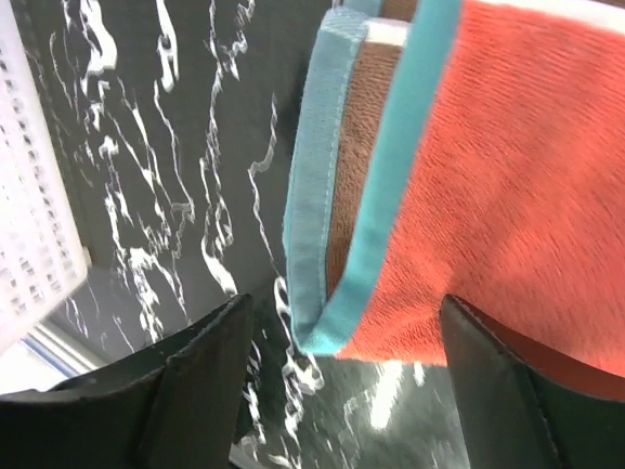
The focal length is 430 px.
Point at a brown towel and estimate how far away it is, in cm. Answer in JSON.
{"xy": [376, 61], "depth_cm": 12.7}
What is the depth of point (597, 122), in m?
0.109
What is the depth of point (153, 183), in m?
0.247
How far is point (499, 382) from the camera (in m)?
0.092
